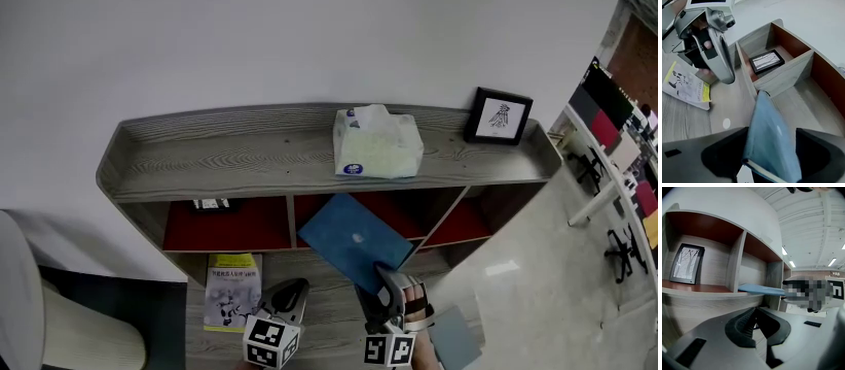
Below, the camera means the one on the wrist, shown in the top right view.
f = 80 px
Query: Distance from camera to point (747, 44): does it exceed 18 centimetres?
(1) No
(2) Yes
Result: 2
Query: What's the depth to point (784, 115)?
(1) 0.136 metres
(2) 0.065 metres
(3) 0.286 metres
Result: 3
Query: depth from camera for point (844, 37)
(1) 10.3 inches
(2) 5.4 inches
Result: 1
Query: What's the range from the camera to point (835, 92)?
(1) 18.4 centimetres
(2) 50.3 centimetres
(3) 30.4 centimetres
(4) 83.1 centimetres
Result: 1
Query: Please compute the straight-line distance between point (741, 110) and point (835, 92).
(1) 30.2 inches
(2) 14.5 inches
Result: 2
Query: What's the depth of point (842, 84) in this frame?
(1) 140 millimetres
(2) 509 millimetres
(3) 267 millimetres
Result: 1
